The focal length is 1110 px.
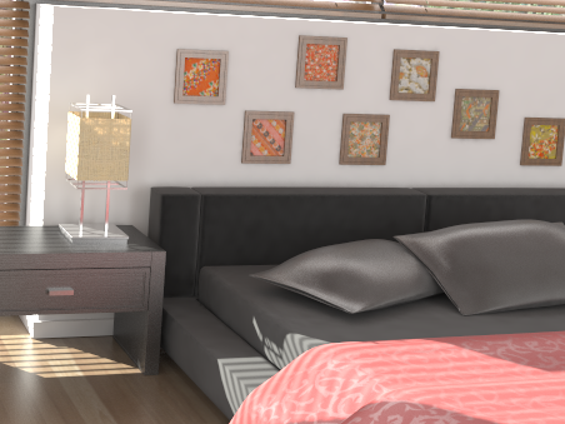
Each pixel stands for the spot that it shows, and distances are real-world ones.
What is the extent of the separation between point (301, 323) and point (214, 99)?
106 cm

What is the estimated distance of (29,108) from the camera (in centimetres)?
413

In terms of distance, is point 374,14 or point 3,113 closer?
point 3,113

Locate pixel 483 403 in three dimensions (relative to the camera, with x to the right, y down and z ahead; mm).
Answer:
(467, 446, 2730)

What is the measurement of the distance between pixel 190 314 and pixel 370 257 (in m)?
0.64

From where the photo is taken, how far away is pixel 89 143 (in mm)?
3636

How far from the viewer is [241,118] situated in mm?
4166

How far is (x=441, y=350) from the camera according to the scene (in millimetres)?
3163

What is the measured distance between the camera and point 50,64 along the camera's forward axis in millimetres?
3825

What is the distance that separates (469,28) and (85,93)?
5.62 ft

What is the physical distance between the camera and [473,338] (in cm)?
330

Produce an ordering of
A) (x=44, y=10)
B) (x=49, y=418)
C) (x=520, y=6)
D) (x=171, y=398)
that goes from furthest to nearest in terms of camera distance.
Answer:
(x=520, y=6) > (x=44, y=10) > (x=171, y=398) > (x=49, y=418)

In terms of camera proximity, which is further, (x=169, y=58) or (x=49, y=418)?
(x=169, y=58)

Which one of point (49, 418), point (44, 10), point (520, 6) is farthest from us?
point (520, 6)

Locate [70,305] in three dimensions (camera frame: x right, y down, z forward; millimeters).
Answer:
(-687, 305, 3584)

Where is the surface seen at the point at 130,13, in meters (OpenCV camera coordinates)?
(-0.54, -0.71, 3.90)

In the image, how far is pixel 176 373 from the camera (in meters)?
3.79

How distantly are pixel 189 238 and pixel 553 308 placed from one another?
1.25m

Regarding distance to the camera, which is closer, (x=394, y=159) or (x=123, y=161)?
(x=123, y=161)

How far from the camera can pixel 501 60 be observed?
180 inches

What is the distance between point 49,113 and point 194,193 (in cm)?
59

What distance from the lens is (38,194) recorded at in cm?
401

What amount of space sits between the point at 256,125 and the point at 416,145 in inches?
27.6
